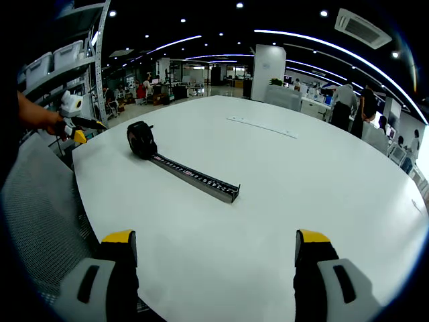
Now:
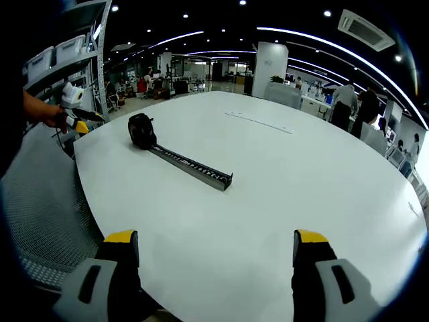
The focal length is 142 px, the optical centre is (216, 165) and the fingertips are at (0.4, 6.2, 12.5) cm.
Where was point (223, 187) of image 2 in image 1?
[231, 199]
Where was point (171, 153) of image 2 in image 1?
[173, 164]
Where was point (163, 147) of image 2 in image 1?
[164, 157]
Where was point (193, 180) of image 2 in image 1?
[198, 192]
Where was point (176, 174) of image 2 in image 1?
[179, 185]
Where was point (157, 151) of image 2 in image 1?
[158, 161]
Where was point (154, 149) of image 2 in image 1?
[155, 159]
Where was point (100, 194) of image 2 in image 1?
[98, 203]
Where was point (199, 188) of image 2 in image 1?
[204, 201]
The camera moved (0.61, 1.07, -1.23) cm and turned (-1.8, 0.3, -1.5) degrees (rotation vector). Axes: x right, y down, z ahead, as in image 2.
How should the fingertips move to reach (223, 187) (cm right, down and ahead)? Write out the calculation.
In image 1: (231, 199)
Lens distortion: small
With the camera's turn undone = (231, 199) rotated by (1.8, -0.3, 1.5) degrees = (229, 195)
Parallax in y = 195 − 187 = 8 px, too small to triangulate
Estimated depth ≈ 23.3 cm
Right of the camera = (x − centre x) × depth / focal length = (223 − 216) × 23.3 / 142 = 1.1 cm
Down from the camera = (y − centre y) × depth / focal length = (187 − 165) × 23.3 / 142 = 3.6 cm
Offset = (right, down, depth) − fingertips = (1.1, 3.6, 23.3) − (0.4, 6.2, 12.5) = (0.7, -2.6, 10.8) cm
Between the fingers? no
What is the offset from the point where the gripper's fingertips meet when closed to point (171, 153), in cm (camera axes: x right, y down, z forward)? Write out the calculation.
In image 1: (173, 164)
Lens distortion: small
With the camera's turn undone = (173, 164) rotated by (1.8, -0.3, 1.5) degrees = (172, 158)
Parallax in y = 158 − 153 = 5 px, too small to triangulate
Estimated depth ≈ 29.9 cm
Right of the camera ≈ -10.0 cm
Down from the camera ≈ -2.6 cm
Offset = (right, down, depth) − fingertips = (-10.0, -2.6, 29.9) − (0.4, 6.2, 12.5) = (-10.4, -8.8, 17.4) cm
Between the fingers? no
